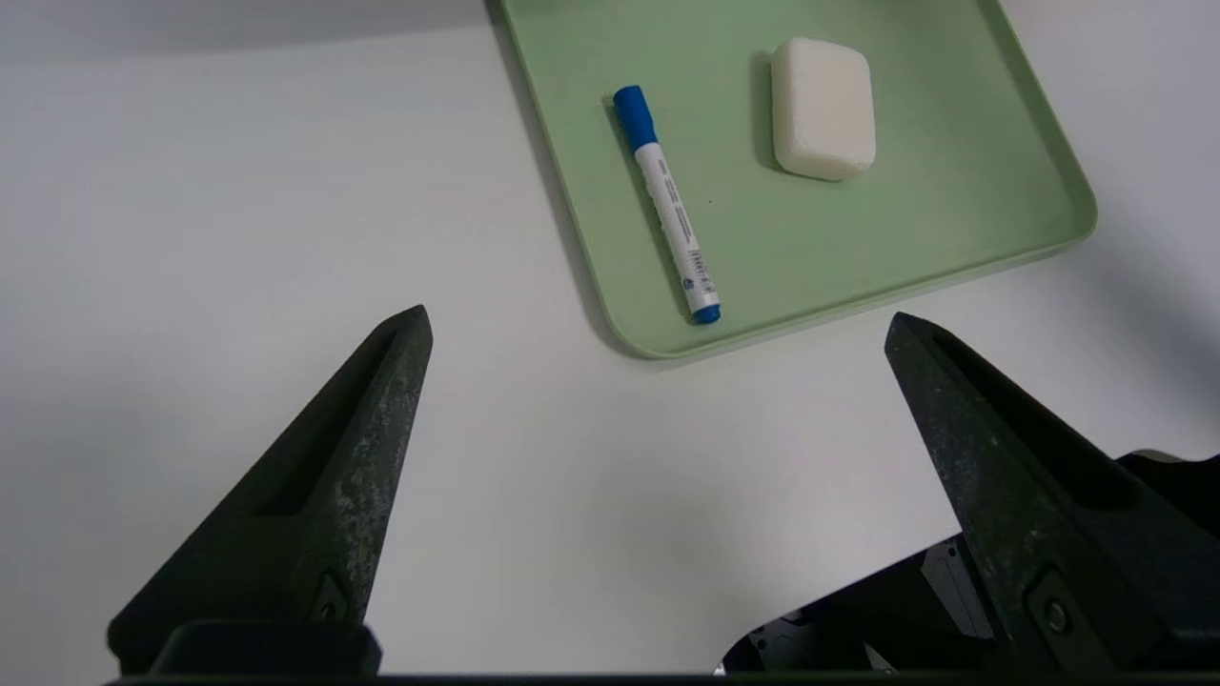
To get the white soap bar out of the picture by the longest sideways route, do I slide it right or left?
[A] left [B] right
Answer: A
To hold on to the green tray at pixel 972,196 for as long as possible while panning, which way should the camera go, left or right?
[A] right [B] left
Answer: A
